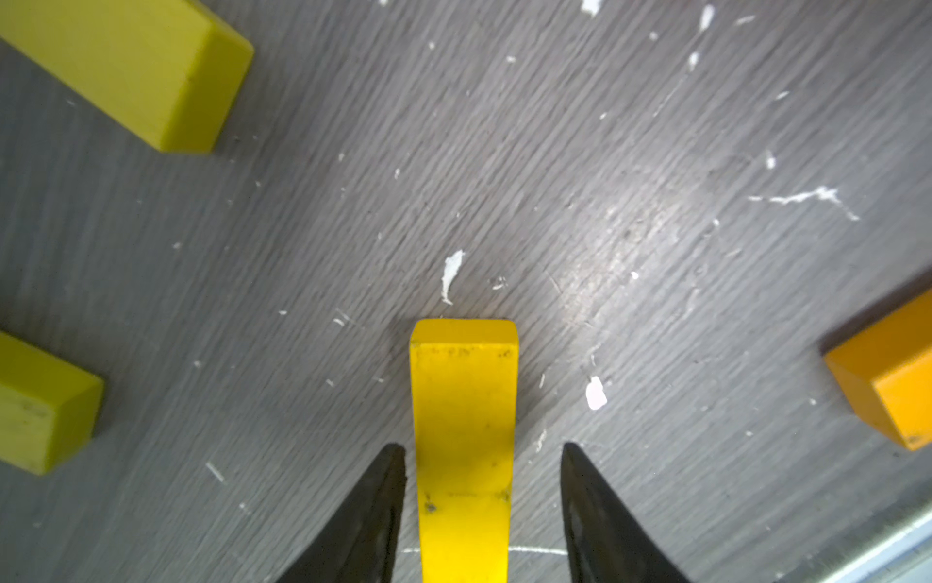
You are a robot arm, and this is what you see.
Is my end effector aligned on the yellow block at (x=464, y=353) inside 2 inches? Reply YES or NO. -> YES.
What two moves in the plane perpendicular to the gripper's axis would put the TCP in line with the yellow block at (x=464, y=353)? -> 0.1 inches to the left; 1.3 inches up.
